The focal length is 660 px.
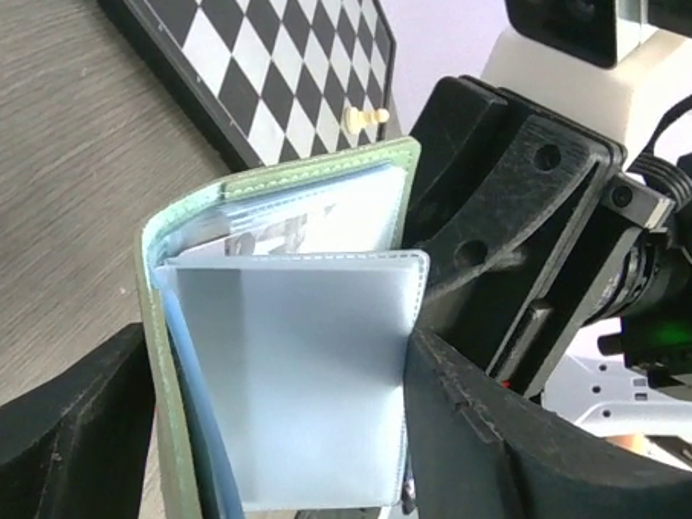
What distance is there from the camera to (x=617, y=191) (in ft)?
0.622

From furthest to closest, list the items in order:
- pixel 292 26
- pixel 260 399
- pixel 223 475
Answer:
pixel 292 26 > pixel 260 399 > pixel 223 475

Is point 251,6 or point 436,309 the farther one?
point 251,6

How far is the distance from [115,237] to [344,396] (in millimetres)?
202

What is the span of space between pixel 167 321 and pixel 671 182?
0.574 ft

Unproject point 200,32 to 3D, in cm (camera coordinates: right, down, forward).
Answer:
(-7.9, -12.2, 34.9)

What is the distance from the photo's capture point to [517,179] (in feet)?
0.608

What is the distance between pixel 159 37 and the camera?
316mm

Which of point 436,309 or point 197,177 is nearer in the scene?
point 436,309

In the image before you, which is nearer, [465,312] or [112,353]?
[112,353]

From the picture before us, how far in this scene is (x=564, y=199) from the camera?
18.1cm

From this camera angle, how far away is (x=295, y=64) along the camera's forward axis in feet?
1.498

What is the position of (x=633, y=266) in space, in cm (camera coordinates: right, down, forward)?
(9.7, 0.2, 23.4)

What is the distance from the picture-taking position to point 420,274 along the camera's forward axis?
0.426 ft

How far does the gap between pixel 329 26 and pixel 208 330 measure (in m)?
0.437

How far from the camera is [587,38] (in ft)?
0.636

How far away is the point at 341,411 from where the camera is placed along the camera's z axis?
0.141m

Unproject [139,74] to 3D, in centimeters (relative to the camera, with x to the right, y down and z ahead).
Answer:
(-10.6, -9.6, 33.0)

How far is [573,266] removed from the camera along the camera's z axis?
0.203 m

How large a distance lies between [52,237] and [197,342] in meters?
0.170

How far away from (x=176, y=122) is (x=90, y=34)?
2.76 inches

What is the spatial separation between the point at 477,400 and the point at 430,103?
129 millimetres

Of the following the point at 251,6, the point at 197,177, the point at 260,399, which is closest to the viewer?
the point at 260,399
